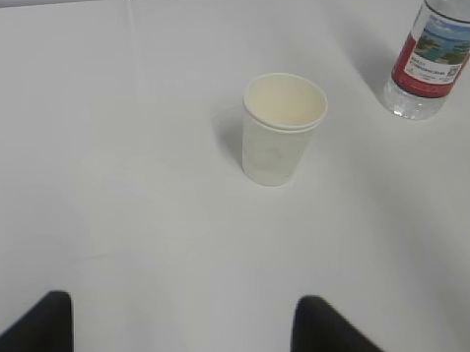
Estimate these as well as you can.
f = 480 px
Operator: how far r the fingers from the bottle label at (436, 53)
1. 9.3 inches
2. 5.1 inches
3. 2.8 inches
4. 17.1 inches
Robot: 4
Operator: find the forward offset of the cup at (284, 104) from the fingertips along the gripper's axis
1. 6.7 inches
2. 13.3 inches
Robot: 2
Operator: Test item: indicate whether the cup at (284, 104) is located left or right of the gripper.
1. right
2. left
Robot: 1
